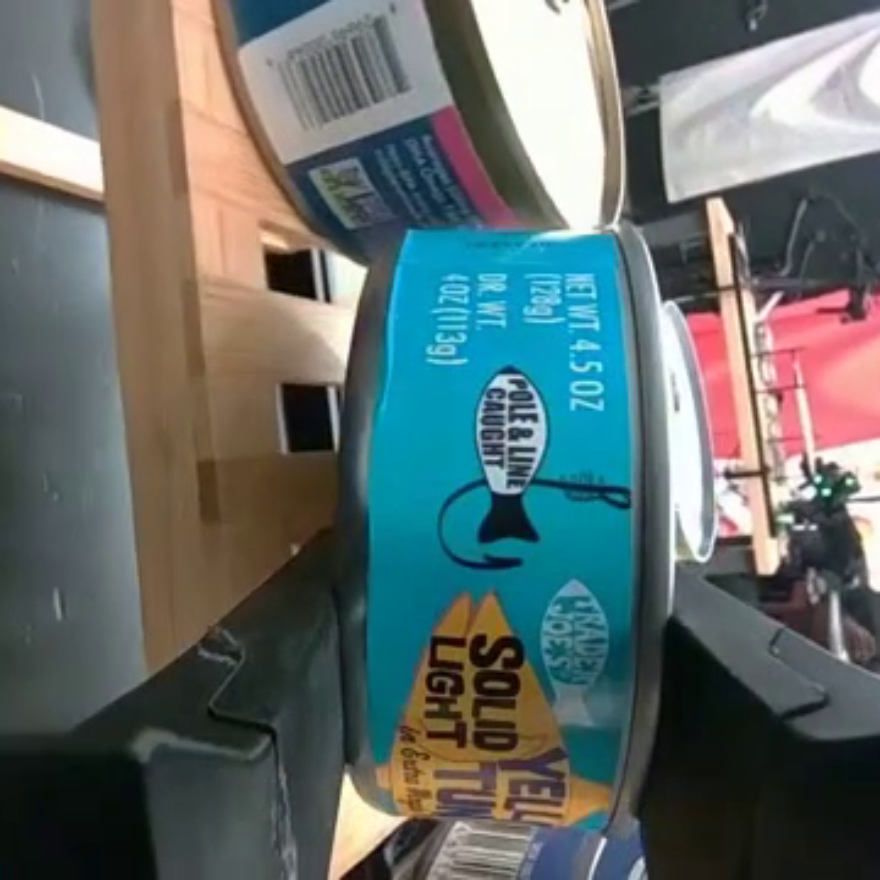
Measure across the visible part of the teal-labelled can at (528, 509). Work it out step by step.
Physical span ≈ 6.8 cm
Opposite edges: (528, 233), (528, 822)
Apparent span = 822 - 233 = 589 px
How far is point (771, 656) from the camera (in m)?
0.069
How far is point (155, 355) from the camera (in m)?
0.117
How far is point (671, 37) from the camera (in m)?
4.358
